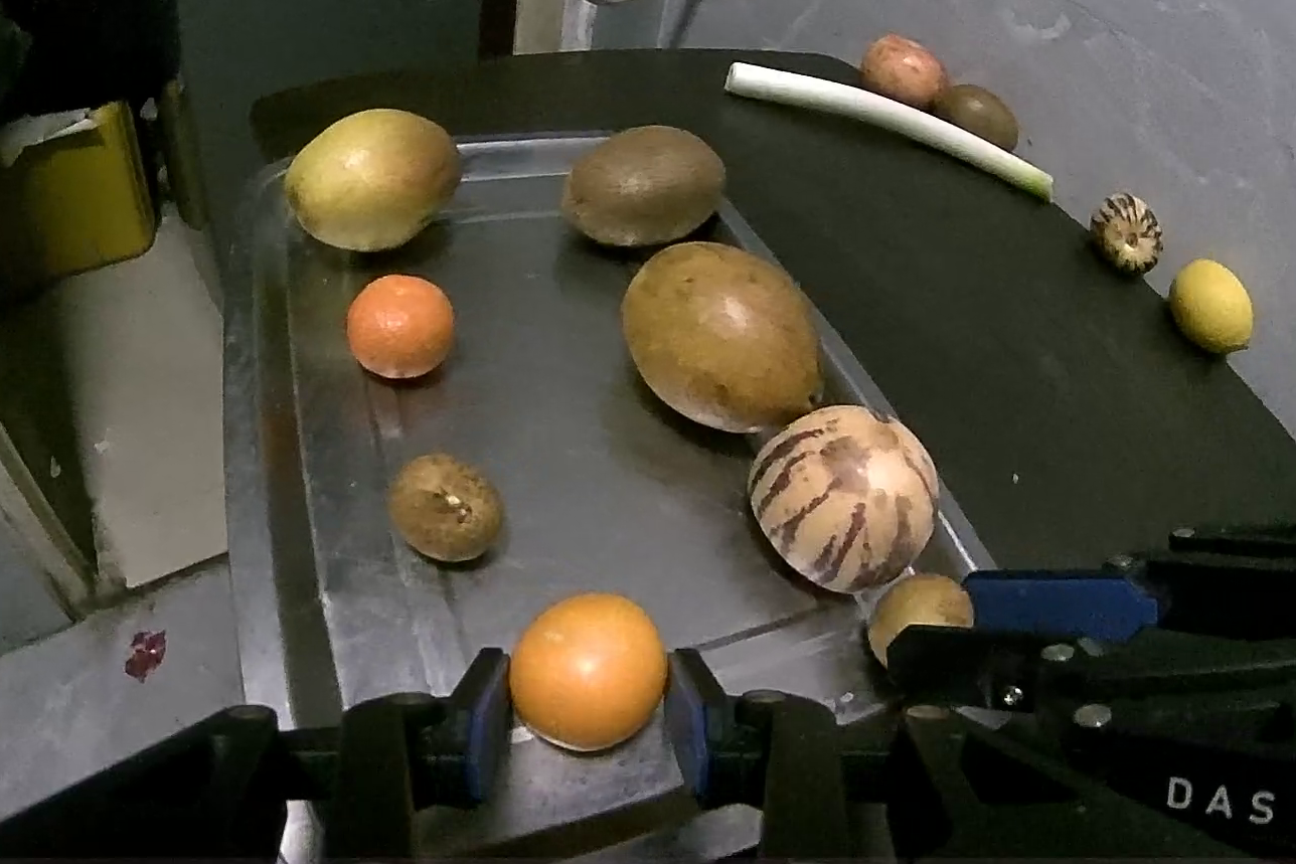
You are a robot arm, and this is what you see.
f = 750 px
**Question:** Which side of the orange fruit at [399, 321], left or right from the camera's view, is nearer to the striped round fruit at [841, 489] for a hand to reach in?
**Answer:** Right

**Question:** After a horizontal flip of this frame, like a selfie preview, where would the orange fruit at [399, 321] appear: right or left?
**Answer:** Right

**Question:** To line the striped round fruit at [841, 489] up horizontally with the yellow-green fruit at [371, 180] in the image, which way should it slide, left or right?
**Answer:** Left

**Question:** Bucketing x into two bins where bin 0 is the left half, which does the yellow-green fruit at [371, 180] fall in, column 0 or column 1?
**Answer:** Column 0

